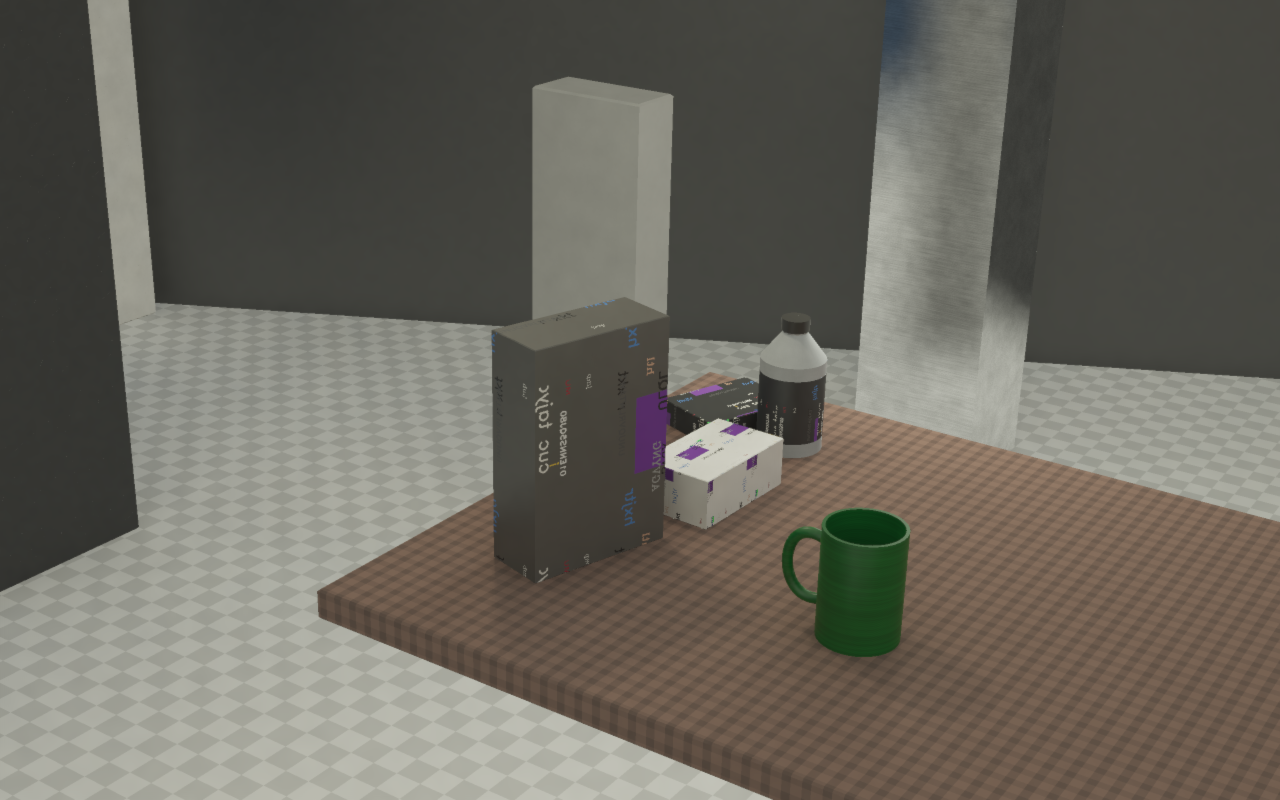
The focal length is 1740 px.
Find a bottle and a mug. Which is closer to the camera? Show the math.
Bottle: at (793, 388), depth: about 179.6 cm
Mug: at (855, 580), depth: about 143.1 cm
Depths: 143.1 < 179.6
Answer: mug
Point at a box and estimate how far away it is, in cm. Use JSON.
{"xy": [719, 472], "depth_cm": 166.8}
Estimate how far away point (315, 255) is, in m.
4.718
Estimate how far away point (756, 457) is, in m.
1.712
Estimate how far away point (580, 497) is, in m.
1.564
